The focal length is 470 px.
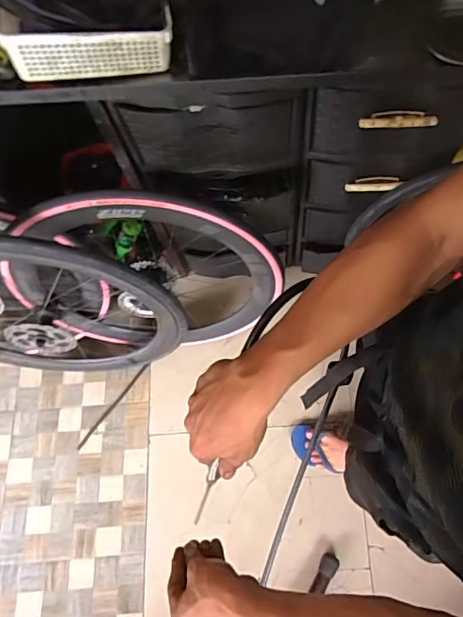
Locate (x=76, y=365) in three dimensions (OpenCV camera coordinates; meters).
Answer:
(-0.449, 0.160, 1.466)

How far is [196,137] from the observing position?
868mm

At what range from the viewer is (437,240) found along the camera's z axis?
39.5cm

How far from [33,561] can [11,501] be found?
0.170 metres

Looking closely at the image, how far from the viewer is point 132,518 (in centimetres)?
136.4

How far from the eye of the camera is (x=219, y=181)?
983mm

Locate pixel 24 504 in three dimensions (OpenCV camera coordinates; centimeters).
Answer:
(-56.1, 53.4, 141.0)

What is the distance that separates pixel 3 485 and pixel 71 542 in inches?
10.20

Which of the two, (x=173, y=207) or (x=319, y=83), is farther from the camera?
(x=173, y=207)

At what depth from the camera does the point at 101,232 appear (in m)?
1.449

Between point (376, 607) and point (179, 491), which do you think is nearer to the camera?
point (376, 607)

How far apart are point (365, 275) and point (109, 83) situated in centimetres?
57.9

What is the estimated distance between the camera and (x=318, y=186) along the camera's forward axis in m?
1.040

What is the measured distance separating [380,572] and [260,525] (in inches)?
13.00

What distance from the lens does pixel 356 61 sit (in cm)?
68.9

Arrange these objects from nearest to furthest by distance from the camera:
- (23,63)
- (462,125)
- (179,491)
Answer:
(23,63), (462,125), (179,491)

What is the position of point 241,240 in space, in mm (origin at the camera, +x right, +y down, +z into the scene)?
(26, -154, 1032)

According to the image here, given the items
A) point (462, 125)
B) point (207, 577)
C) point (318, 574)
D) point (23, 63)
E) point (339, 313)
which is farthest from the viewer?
point (318, 574)

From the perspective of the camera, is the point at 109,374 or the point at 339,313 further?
the point at 109,374

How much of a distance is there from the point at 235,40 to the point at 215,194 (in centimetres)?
30.8

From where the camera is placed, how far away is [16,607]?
133.4cm

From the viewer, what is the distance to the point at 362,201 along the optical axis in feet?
3.509

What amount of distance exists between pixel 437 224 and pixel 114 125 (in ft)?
2.184
